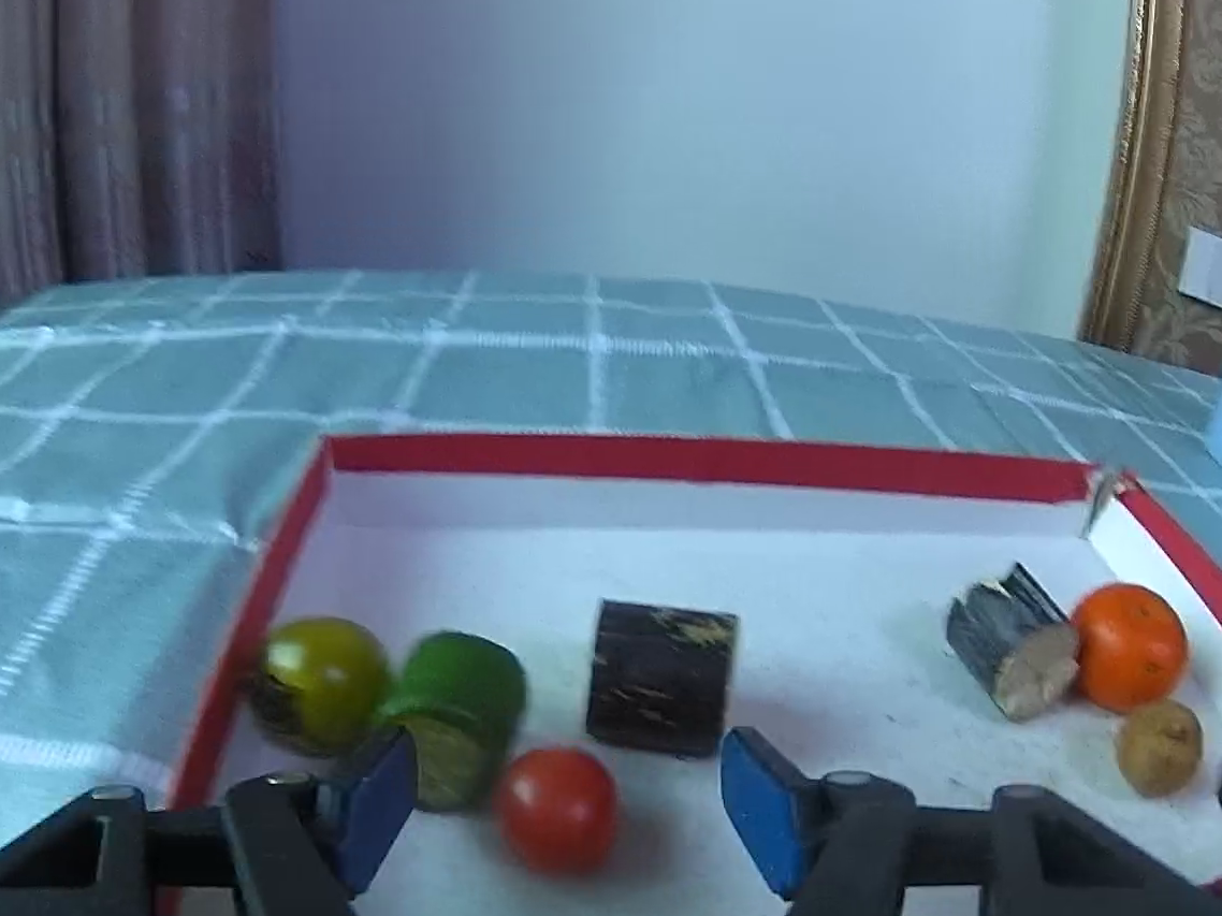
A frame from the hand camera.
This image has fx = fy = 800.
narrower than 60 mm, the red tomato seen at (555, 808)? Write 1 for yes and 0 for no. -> 1
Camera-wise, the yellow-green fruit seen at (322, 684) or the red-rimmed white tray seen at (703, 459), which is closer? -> The yellow-green fruit.
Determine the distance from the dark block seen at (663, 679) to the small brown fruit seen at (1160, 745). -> Roughly 144 mm.
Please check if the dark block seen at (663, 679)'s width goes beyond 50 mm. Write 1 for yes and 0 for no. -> 0
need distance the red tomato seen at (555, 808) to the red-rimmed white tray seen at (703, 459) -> Roughly 156 mm.
